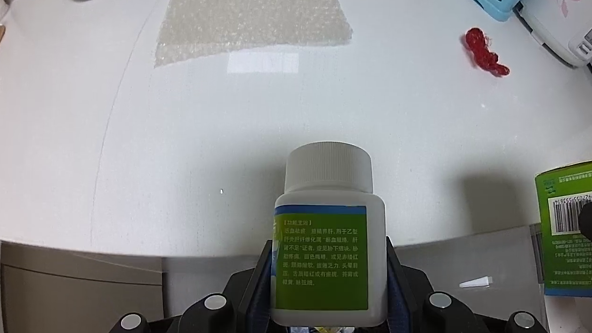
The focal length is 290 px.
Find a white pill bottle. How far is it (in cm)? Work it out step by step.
Position in the image: (329, 219)
Opposite edges: (273, 234), (385, 234)
Apparent size = 385 - 273 = 112 px
Actual size ≈ 3.8 cm
Depth = focal length · actual size / apparent size = 290 · 3.8 / 112 = 9.8 cm
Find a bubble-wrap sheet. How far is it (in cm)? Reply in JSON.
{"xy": [225, 9], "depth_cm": 29.3}
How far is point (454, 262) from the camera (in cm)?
111.6
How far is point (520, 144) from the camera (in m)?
0.299
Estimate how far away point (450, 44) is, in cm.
33.9
